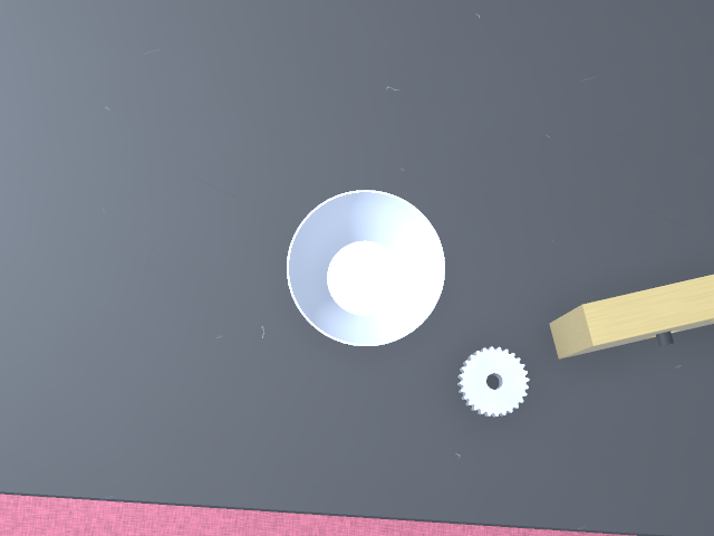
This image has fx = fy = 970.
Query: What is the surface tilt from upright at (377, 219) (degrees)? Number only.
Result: 30
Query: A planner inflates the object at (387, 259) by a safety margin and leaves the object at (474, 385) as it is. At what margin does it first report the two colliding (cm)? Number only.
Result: 5.8
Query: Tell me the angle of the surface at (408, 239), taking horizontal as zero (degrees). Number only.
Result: 60
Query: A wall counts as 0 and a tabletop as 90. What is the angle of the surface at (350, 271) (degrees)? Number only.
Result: 90
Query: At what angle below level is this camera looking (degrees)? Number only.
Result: 80
